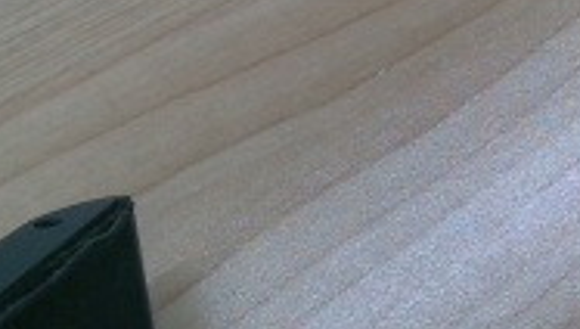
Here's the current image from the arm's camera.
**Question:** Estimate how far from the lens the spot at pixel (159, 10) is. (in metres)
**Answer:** Depth: 0.131 m.

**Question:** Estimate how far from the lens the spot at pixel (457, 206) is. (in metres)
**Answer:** Depth: 0.103 m.

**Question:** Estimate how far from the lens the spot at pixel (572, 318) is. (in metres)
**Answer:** Depth: 0.091 m.

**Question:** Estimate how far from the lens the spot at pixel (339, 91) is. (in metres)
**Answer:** Depth: 0.116 m.

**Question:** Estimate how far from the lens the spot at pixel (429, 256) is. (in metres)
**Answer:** Depth: 0.100 m.

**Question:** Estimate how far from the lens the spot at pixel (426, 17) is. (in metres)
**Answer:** Depth: 0.121 m.

